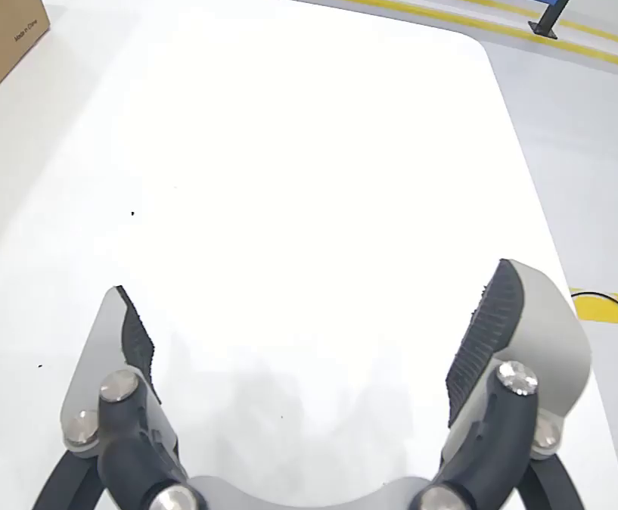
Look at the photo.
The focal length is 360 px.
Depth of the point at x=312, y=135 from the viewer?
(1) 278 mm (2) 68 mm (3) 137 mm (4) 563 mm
1

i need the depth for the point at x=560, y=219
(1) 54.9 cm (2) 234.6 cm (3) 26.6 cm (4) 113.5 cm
4

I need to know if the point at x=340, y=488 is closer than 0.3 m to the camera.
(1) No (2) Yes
2

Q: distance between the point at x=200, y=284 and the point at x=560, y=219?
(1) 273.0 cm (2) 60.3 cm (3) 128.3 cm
3

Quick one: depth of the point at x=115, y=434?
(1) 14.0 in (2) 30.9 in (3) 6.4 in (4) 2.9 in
4

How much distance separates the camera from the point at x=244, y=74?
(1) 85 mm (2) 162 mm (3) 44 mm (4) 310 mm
4

